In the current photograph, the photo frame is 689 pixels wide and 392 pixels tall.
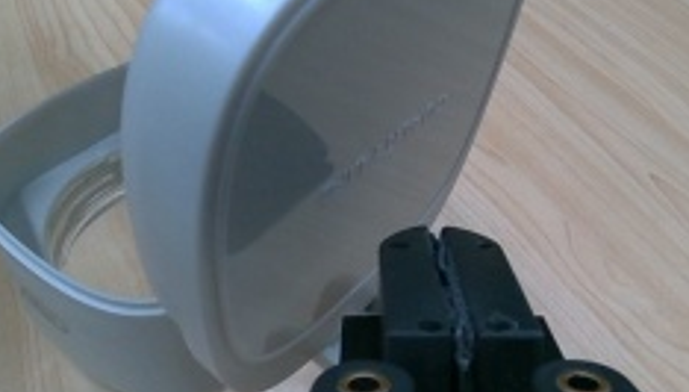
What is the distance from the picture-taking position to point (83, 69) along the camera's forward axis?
0.349m

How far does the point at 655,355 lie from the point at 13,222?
0.732 feet

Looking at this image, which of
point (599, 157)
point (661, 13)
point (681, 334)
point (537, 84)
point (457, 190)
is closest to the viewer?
point (681, 334)

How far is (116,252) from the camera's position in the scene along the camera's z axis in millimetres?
264

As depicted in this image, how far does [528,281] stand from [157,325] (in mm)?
179

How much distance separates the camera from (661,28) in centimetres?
41.4

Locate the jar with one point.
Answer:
[51, 266]

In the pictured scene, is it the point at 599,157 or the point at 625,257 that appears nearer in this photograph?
the point at 625,257

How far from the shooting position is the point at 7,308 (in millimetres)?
243

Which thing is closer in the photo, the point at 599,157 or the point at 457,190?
the point at 457,190

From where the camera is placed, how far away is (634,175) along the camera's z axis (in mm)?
312

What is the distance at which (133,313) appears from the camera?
0.122 metres

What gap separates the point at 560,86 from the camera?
36.2 cm

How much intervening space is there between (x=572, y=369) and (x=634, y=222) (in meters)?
0.245

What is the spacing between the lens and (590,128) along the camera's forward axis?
336 millimetres

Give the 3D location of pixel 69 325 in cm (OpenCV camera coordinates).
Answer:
(-5.8, 2.7, 13.6)

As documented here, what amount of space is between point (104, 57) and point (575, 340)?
0.916 feet

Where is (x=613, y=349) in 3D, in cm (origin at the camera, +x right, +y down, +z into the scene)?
(10.5, 6.0, 24.0)
